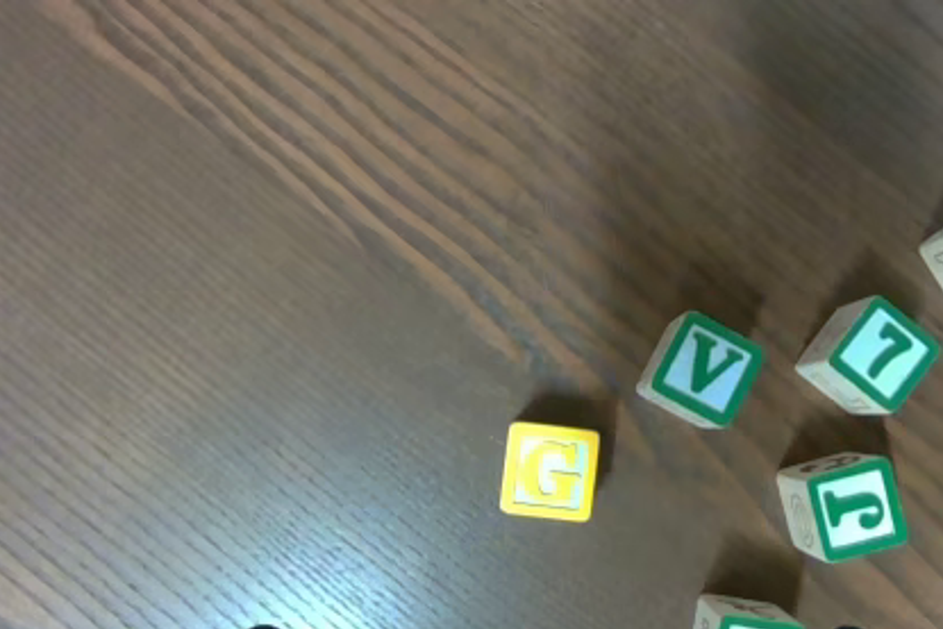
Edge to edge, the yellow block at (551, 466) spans 0.029 m.
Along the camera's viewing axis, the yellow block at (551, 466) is 0.244 m out.
